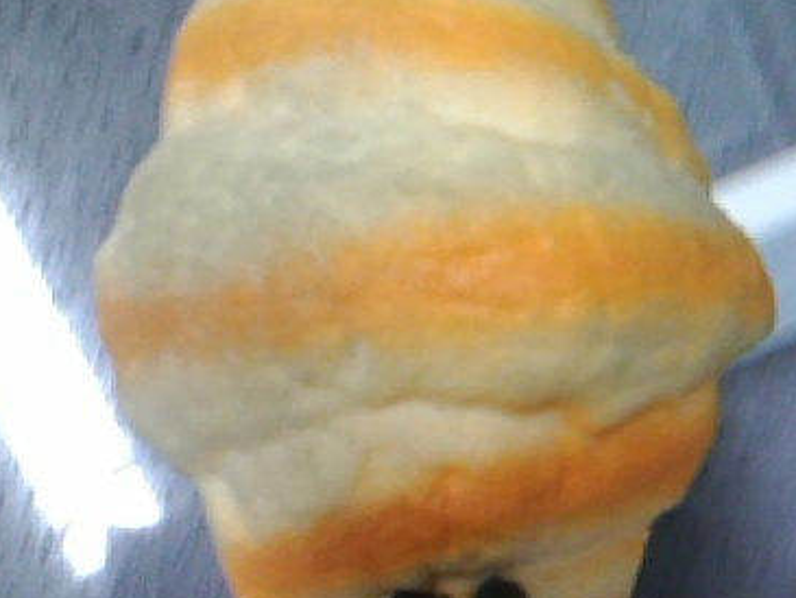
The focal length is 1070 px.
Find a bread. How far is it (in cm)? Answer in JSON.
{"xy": [430, 293], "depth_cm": 11.6}
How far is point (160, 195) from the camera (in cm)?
12.3
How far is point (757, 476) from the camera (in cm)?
26.8
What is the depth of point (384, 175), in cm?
11.8
